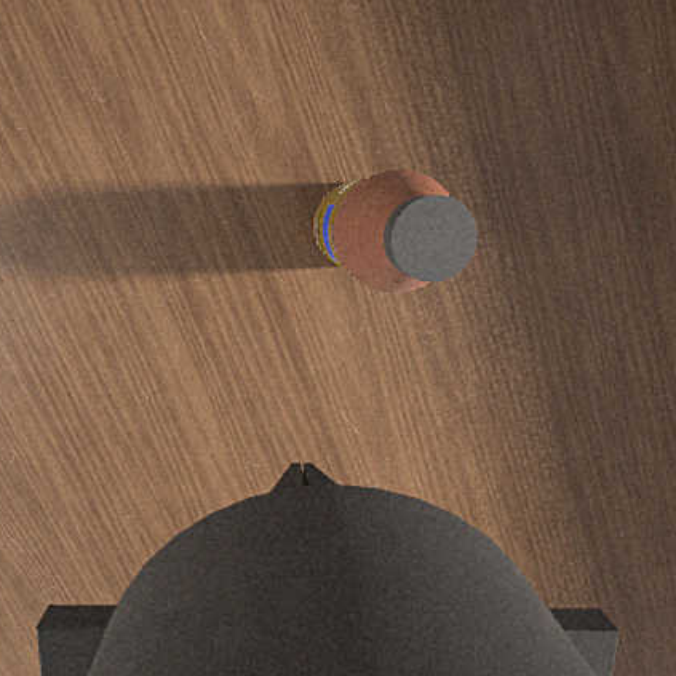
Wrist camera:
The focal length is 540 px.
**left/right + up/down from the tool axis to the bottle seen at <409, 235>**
40 mm right / 68 mm up

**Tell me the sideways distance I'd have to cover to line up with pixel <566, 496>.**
210 mm right

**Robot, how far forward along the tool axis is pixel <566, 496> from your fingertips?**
219 mm

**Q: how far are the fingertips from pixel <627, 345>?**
322 mm

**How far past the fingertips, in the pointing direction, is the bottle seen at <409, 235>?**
47 mm

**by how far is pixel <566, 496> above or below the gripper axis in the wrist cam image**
126 mm down

